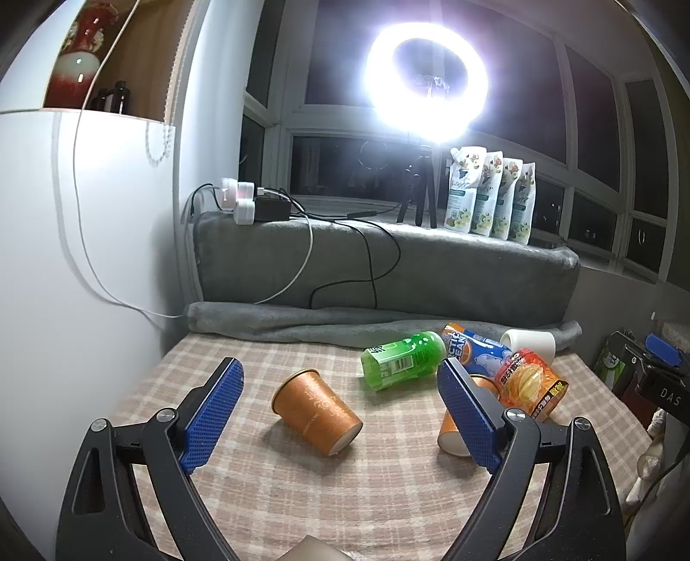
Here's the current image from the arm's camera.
In this picture, how far from the camera is the spot at column 298, row 80 in centimetres? Digits only.
90.7
Is the separation between the spot at column 518, row 412 and the camera under 3 cm? Answer yes or no.
no
how far behind the spot at column 271, row 487, depth-wise, is the spot at column 460, row 216 in centimetres? Digits only.
38.5
